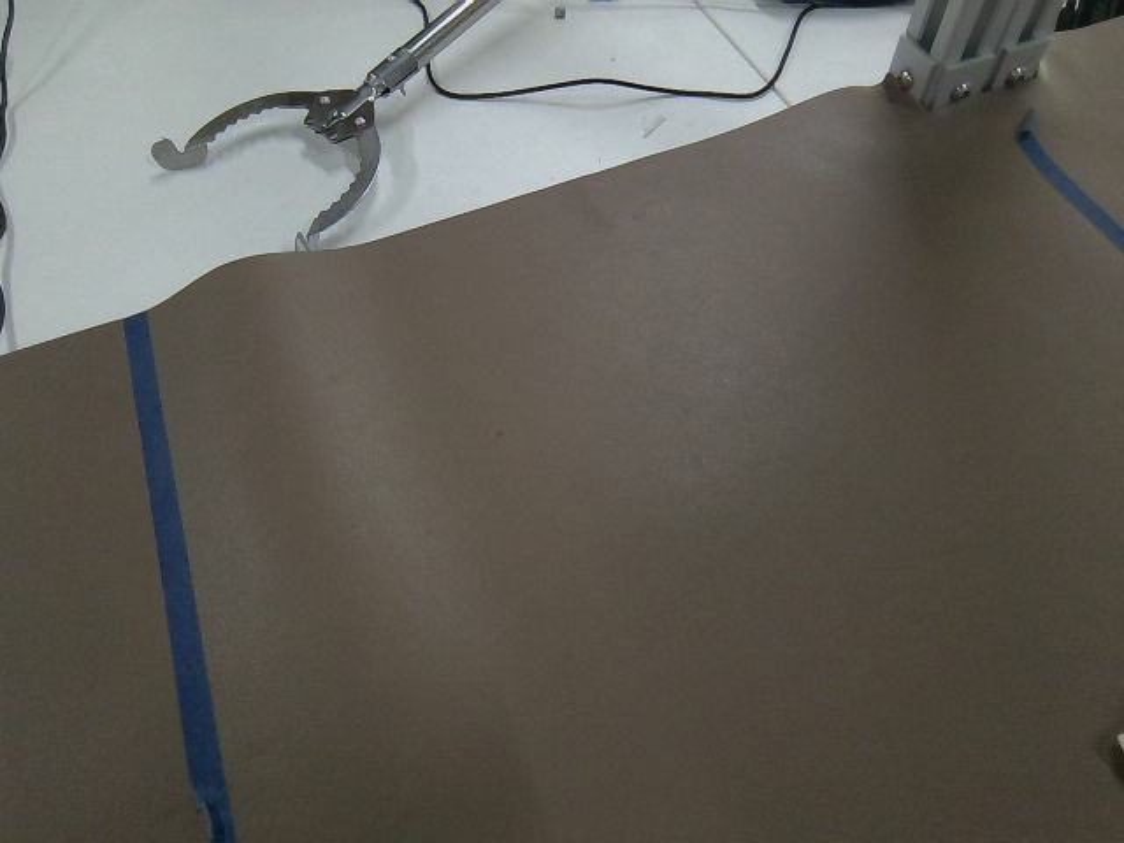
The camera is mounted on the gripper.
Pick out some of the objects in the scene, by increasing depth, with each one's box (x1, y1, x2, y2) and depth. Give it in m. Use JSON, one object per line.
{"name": "blue tape strip", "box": [123, 314, 235, 843], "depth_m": 0.243}
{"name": "brown paper sheet", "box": [0, 25, 1124, 843], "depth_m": 0.291}
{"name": "blue tape strip", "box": [1019, 111, 1124, 251], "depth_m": 0.380}

